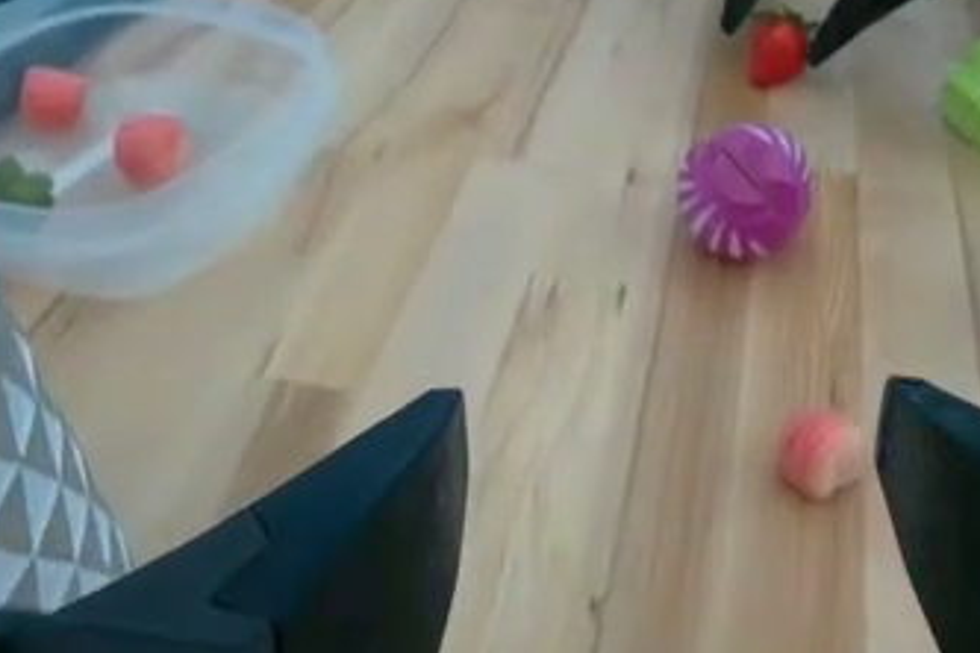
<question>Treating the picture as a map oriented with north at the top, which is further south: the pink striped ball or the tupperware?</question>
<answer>The pink striped ball</answer>
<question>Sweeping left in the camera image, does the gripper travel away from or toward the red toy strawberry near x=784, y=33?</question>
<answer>Away from</answer>
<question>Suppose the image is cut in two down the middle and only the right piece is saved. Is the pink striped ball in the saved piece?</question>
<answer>Yes</answer>
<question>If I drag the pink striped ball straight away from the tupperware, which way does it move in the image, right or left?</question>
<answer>Right</answer>
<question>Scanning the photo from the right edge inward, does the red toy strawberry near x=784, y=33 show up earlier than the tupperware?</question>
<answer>Yes</answer>
